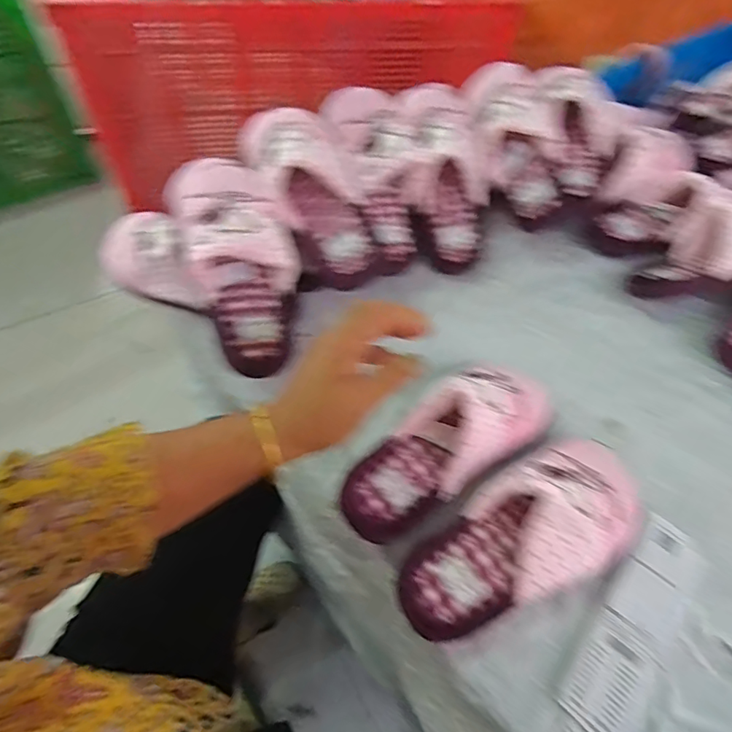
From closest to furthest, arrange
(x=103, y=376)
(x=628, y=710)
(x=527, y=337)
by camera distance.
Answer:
(x=628, y=710) < (x=527, y=337) < (x=103, y=376)

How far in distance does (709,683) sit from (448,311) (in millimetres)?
416

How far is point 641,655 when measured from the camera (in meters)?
0.398

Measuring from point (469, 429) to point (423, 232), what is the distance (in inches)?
11.55

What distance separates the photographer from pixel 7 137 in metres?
1.273

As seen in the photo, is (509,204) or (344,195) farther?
(509,204)

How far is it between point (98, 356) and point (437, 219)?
2.791 ft

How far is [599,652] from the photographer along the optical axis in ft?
1.299

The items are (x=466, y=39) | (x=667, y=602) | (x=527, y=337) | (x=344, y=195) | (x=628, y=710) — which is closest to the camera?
(x=628, y=710)

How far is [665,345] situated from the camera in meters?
0.570

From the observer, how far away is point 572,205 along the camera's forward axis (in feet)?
2.124

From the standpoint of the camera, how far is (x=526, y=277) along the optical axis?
24.89 inches

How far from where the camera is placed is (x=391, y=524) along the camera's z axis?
1.349ft

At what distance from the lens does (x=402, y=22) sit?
119.3 cm

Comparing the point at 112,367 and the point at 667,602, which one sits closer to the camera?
the point at 667,602

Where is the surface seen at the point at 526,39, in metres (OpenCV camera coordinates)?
(0.460, -0.941, 1.444)

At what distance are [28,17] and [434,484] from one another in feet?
4.362

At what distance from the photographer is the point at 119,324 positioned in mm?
1126

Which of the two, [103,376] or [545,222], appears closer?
[545,222]

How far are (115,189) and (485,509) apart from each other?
58.76 inches

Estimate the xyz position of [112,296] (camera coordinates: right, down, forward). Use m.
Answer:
(-0.600, -0.165, 1.189)

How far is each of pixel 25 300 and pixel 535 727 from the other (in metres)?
1.694

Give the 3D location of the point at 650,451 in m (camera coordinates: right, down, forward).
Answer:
(0.294, 0.089, 0.518)
